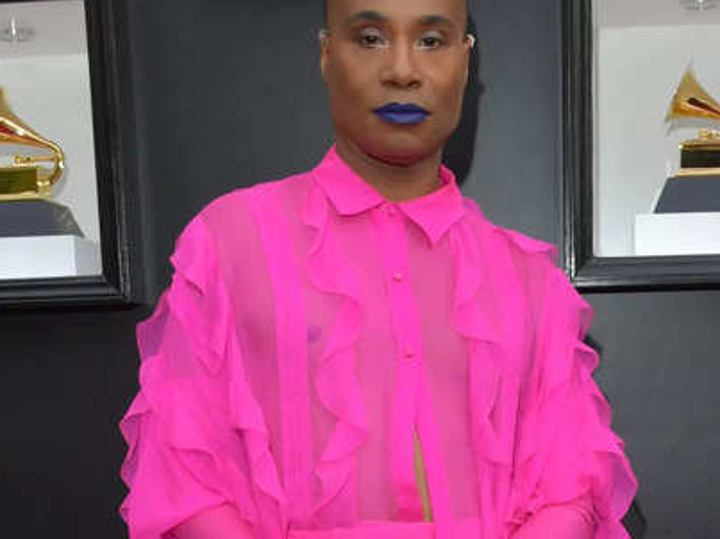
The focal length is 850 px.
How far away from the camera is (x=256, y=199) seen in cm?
102

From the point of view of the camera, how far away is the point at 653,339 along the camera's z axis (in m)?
1.31

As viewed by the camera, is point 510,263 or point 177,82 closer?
point 510,263

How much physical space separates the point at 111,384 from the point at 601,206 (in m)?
0.85

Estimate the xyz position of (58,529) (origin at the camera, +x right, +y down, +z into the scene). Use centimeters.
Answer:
(-48, 42, 139)

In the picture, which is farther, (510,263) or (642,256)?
(642,256)

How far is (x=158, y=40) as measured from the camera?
1364 mm

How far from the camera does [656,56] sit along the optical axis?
140 cm

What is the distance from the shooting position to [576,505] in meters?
0.97

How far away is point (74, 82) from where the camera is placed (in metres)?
1.48

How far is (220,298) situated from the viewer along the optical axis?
957mm

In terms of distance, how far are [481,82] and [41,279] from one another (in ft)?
2.42

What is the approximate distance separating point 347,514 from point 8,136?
89cm

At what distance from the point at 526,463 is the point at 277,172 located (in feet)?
2.02

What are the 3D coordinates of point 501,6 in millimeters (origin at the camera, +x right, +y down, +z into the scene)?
(219, -407, 1315)

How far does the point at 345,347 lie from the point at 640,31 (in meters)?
0.82

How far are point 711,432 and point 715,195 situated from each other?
374mm

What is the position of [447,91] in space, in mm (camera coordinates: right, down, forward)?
(99, -198, 951)

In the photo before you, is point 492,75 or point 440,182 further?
point 492,75

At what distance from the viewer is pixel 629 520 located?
1311 millimetres

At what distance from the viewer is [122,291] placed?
4.32 feet
